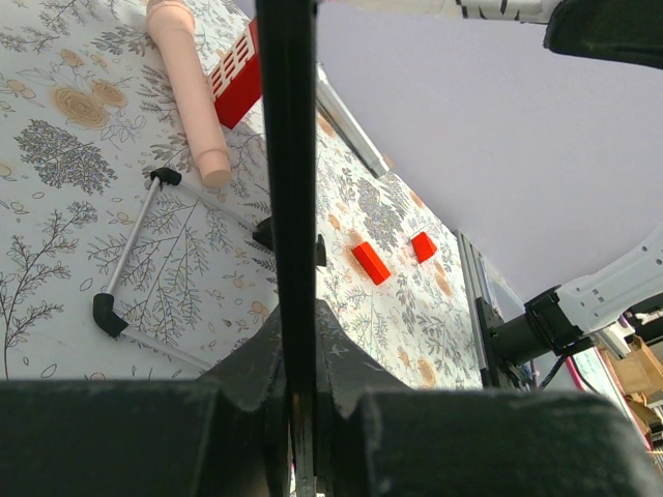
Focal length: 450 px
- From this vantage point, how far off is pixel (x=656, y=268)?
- 44.9 cm
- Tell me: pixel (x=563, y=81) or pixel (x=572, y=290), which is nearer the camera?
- Pixel (x=572, y=290)
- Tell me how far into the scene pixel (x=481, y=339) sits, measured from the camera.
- 65.1 cm
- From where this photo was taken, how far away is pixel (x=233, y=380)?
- 7.9 cm
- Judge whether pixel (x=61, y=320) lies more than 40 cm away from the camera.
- No
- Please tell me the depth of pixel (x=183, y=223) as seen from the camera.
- 33.4 cm
